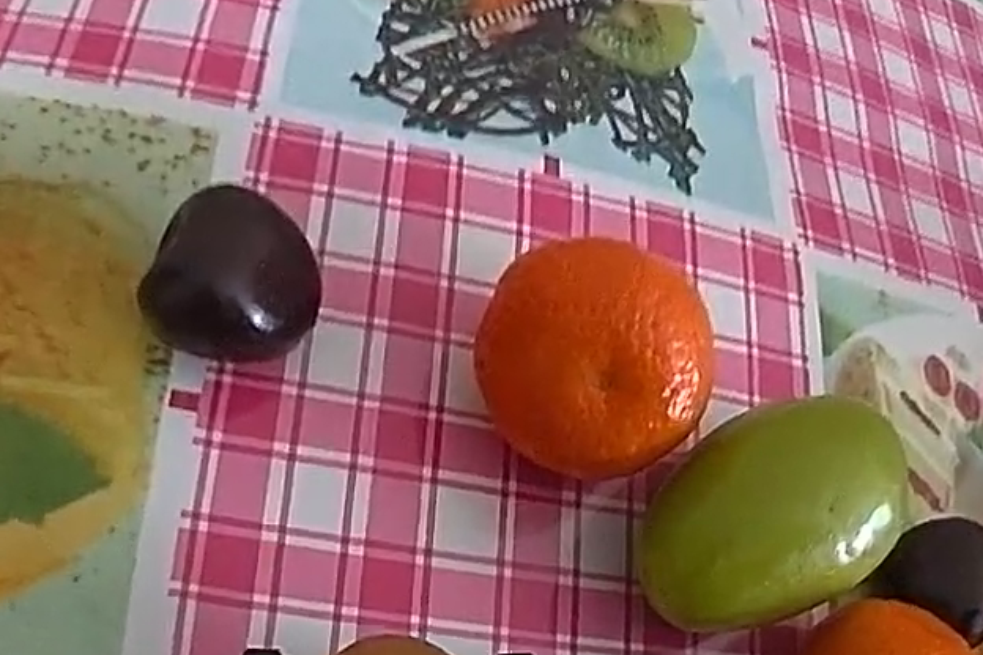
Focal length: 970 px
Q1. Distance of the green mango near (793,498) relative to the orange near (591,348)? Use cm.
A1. 4.2 cm

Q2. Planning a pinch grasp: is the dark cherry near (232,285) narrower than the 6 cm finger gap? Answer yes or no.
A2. Yes

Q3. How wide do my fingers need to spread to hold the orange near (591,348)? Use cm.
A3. 4.0 cm

